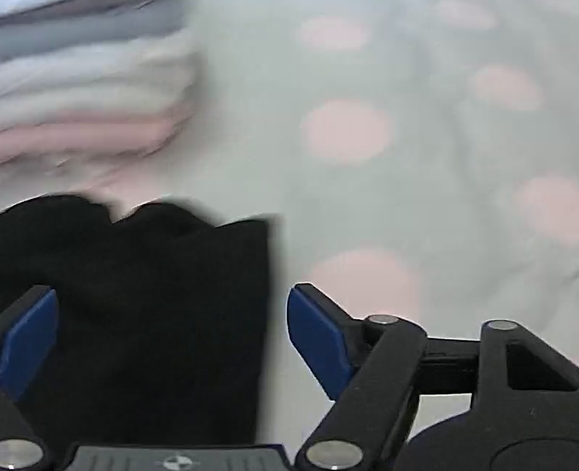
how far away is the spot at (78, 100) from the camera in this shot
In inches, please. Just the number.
13.4
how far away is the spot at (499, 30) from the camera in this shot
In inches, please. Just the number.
21.9
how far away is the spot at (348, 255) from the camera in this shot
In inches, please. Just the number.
13.7
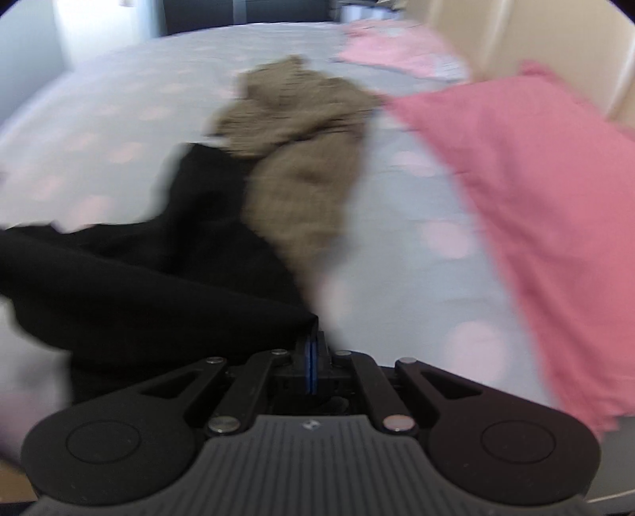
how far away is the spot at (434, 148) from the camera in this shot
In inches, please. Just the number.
18.0
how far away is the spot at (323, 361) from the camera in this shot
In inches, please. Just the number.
4.0
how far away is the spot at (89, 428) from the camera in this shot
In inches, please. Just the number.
1.7
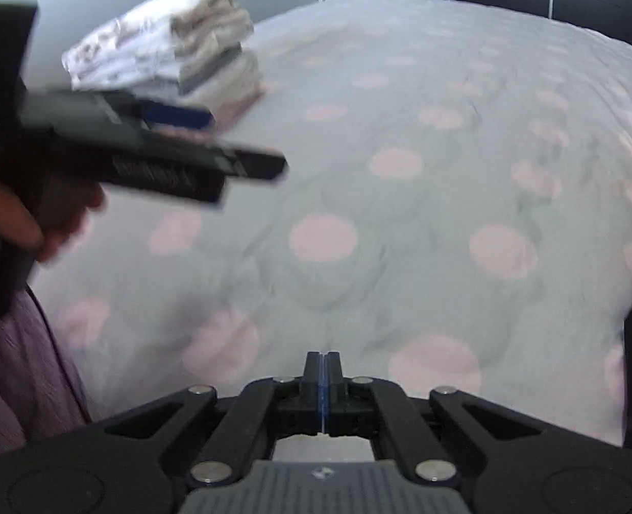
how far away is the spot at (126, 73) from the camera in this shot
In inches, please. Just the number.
18.4
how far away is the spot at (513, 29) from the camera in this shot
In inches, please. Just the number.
36.3
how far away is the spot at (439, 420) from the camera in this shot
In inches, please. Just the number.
3.2
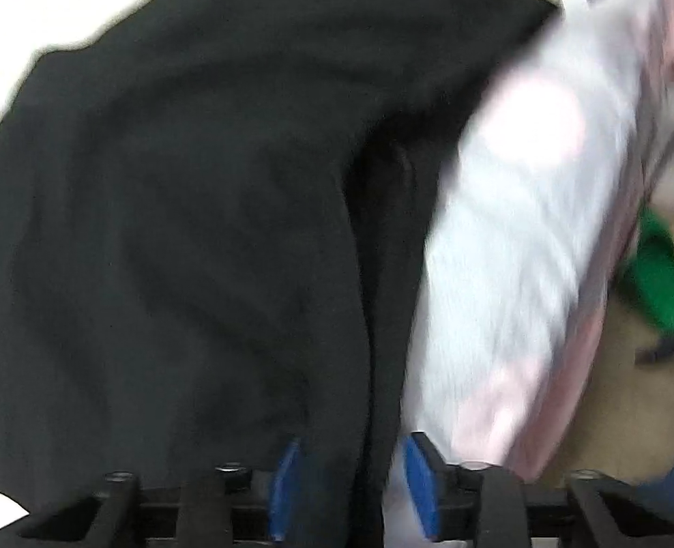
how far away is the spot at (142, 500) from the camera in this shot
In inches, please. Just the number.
3.5
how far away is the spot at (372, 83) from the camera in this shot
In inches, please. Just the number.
10.7
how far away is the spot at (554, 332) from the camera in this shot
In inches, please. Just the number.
8.3
